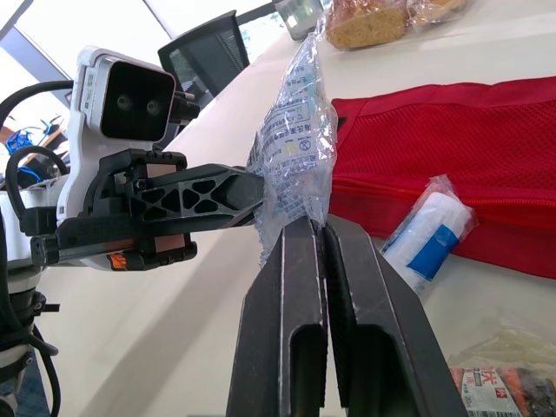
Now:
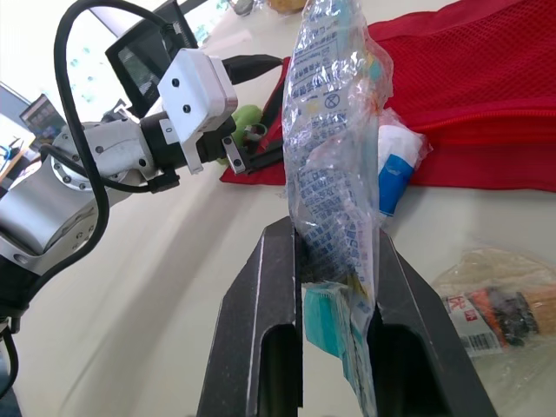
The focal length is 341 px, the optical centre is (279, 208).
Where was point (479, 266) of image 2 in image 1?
[511, 346]
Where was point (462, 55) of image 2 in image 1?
[514, 136]
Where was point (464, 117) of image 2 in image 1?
[511, 200]
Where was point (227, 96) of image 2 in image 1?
hidden
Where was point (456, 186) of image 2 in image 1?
[495, 262]
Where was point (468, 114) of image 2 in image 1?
[515, 197]
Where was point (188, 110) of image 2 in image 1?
hidden
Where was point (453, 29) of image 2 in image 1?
[508, 109]
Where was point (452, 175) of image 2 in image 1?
[492, 251]
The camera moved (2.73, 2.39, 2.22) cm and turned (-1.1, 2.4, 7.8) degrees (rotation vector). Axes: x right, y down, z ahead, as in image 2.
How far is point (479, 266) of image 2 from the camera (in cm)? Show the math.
Same point in image 1: (511, 346)
Lens distortion: small
Without the rotation = (511, 346) rotated by (1.1, -2.4, -7.8) degrees = (505, 304)
Disparity in y = 304 - 266 = 38 px
Pixels from centre = 304 - 208 = 96 px
Depth = (focal length * move down - pixels from centre * move ahead) / disparity = (341 * 2.39 - 96 * 2.22) / 38 = (814.99 - 213.12) / 38 = 601.87 / 38 = 15.8 cm
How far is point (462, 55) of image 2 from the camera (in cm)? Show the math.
Same point in image 1: (514, 136)
Lens distortion: small
Without the rotation = (514, 136) rotated by (1.1, -2.4, -7.8) degrees = (483, 102)
Disparity in y = 102 - 55 = 47 px
Pixels from centre = 102 - 208 = -106 px
Depth = (focal length * move down - pixels from centre * move ahead) / disparity = (341 * 2.39 - (-106) * 2.22) / 47 = (814.99 - (-235.32)) / 47 = 1050.31 / 47 = 22.3 cm
